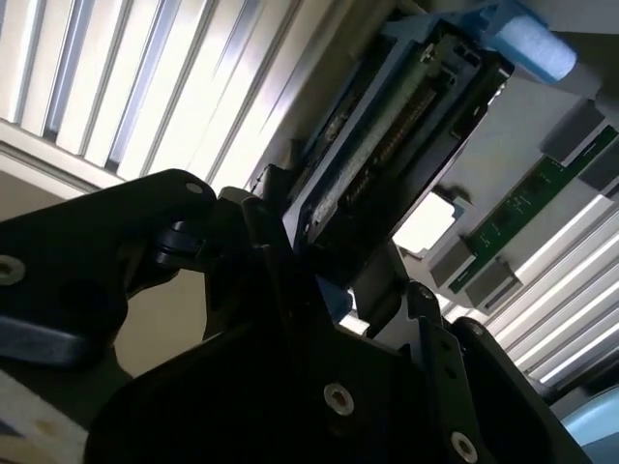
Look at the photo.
(1) Any idea how far the point @ <387, 135> is from the point @ <527, 198> (centimetres)? Reply in plain English.
Solution: I'd say 18.0 cm.
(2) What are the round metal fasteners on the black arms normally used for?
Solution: holding parts together
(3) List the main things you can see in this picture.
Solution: black gripper, green circuit strip, blue-framed part, ribbed panels
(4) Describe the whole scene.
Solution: A black mechanical gripper with round metal fasteners fills the lower part of the view, in front of a dark part with a blue frame. To the right, a narrow green circuit board sits between grey holders on a pale surface. Bright ribbed panels are visible at the upper left and lower right, and the foreground is in shadow.
(5) Tell me the distance from the viewpoint to the surface at <368, 310>. Answer in centimetres. Reply in plain English.
Solution: Roughly 12.7 cm from the viewpoint.
(6) depth of the chip @ <426, 225>
Answer in centimetres. Reply in plain English.
Solution: It's roughly 25.8 cm from the lens.
